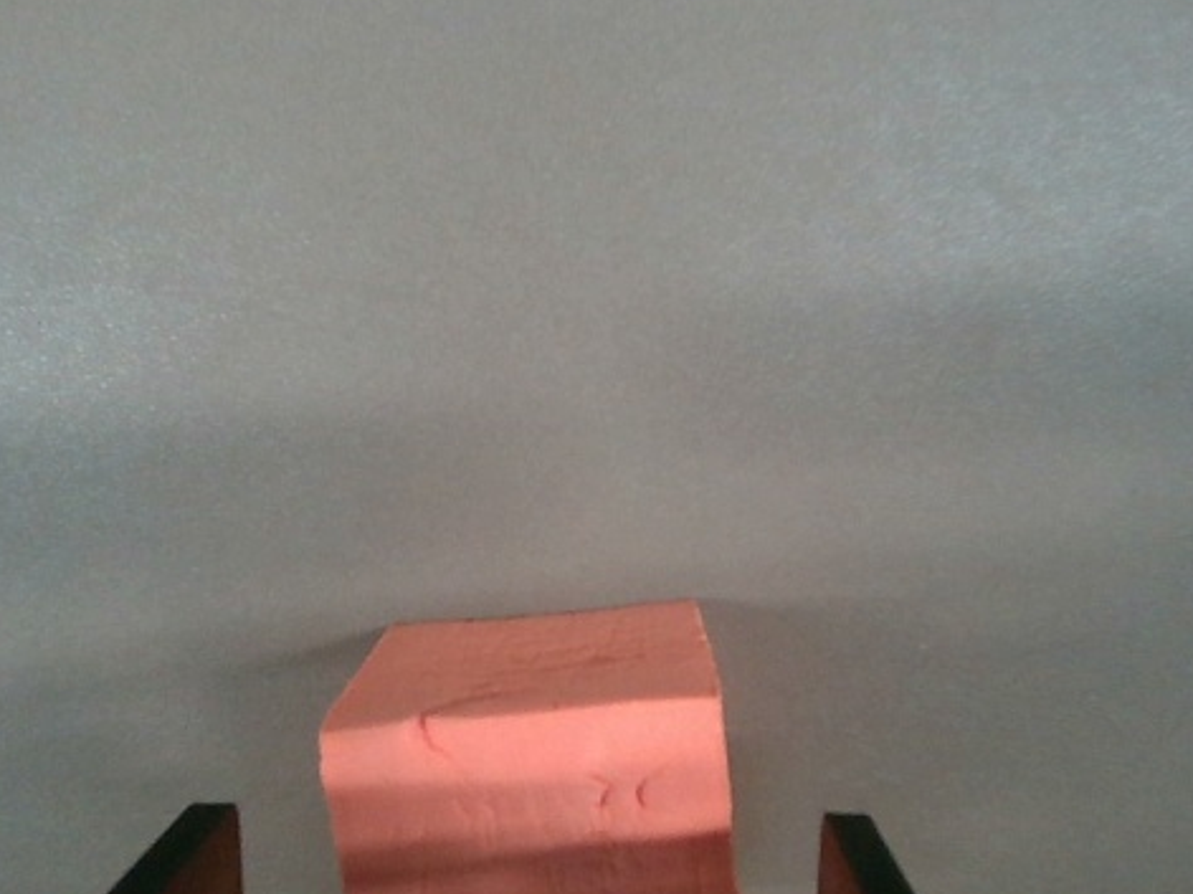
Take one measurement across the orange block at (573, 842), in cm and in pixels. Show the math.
True span ~ 5.7 cm
Edge pixels: (340, 867), (731, 826)
Span in the image = sqrt((731 - 340)**2 + (867 - 826)**2) = 393 px
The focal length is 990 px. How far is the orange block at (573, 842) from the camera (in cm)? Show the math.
Depth = focal length * true span / span in the image = 990 * 5.7 / 393 = 14.4 cm
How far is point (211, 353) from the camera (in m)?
0.188
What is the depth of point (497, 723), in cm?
13.8
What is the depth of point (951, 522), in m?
0.191
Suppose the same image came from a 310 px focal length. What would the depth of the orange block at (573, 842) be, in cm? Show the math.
Depth = focal length * true span / span in the image = 310 * 5.7 / 393 = 4.5 cm
